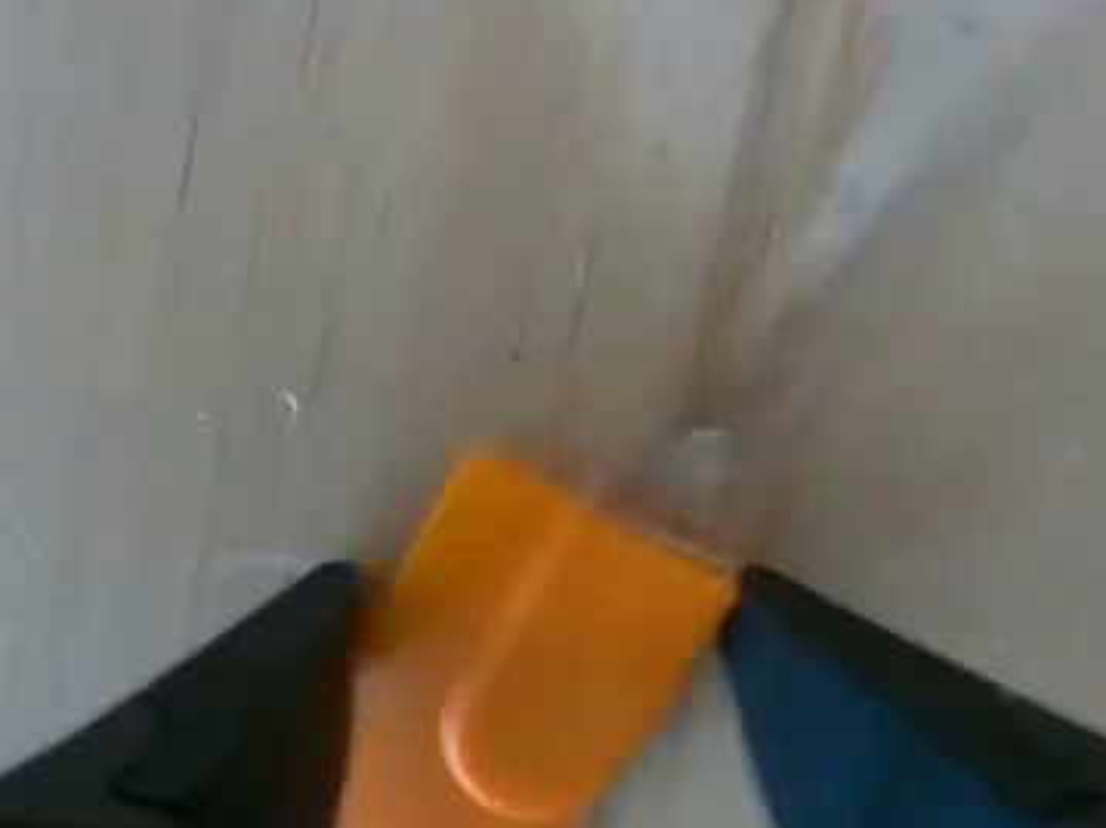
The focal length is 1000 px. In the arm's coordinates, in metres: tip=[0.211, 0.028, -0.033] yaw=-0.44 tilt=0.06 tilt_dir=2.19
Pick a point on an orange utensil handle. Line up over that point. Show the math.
Orange utensil handle: pixel (523, 690)
Spot straight below the gripper: (546, 607)
Error right in the image ≈ -0.002 m
Error up in the image ≈ -0.004 m
Image right, in the arm's axes = (cos(yaw), sin(yaw)) = (cos(-0.44), sin(-0.44)) = (0.905, -0.426)
Image up, in the arm's axes = (-sin(yaw), cos(yaw)) = (0.426, 0.905)
Move = error right · image right + error up · image up = -0.002 · (0.905, -0.426) + (-0.004) · (0.426, 0.905) = (-0.004, -0.003) m
Target = tip + move = (0.211, 0.028) + (-0.004, -0.003) = (0.207, 0.025) m
Length of the move = √((-0.004)² + (-0.003)²) = 0.005 m
Lined up before moving (within 0.02 m)? 0.005 < 0.02, so yes
